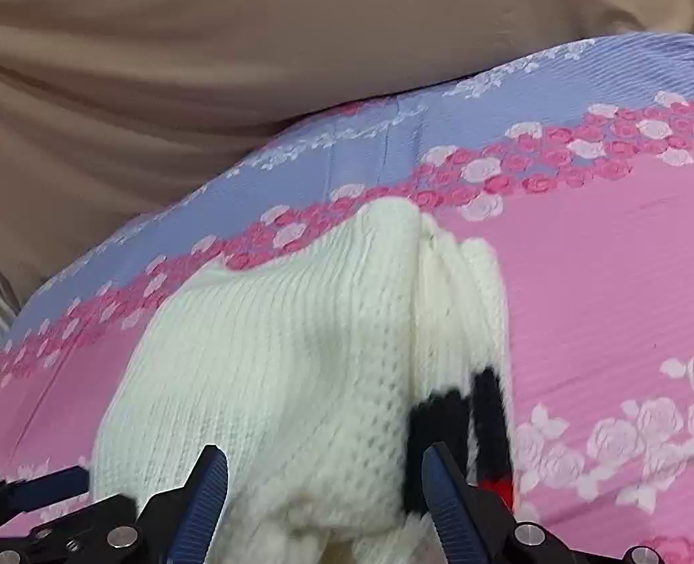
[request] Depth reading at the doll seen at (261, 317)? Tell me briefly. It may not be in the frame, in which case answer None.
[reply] None
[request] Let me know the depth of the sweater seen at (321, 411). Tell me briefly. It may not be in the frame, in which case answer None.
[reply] It's about 5 inches away.
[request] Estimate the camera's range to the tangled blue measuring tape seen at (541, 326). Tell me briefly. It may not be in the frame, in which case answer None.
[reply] None
